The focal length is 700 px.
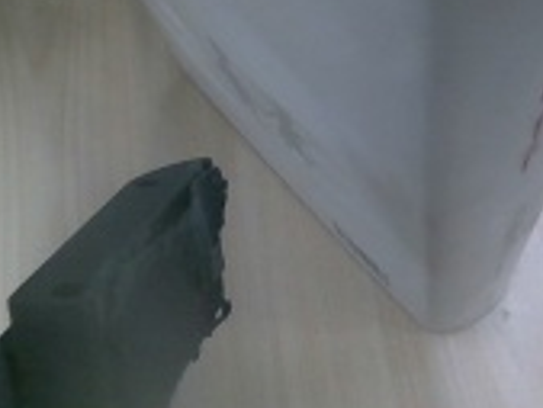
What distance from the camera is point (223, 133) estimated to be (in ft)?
0.94

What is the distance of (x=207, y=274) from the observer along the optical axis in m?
0.10

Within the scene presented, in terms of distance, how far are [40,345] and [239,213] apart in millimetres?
202

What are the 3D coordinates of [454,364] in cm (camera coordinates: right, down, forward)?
(6.3, 5.6, 23.7)

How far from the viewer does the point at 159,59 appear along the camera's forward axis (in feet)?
1.00

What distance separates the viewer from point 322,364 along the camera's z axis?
0.25 metres

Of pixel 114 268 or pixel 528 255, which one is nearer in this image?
pixel 114 268

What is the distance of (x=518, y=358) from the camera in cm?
23.3

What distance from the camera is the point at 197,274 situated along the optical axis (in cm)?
9.2

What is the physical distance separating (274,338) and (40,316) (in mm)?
189

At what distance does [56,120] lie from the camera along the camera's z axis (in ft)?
1.00

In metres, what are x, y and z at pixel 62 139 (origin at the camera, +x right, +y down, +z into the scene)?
(-0.082, -0.026, 0.300)

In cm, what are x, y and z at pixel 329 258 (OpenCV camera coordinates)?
(2.2, 2.0, 25.9)

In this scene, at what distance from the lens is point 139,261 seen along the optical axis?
0.08 metres

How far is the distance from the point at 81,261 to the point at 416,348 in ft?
0.61

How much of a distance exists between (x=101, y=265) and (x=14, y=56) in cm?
27.0

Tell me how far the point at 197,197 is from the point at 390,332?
0.17 meters

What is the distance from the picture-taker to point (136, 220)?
8.3 centimetres

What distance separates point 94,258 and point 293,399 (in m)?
0.18
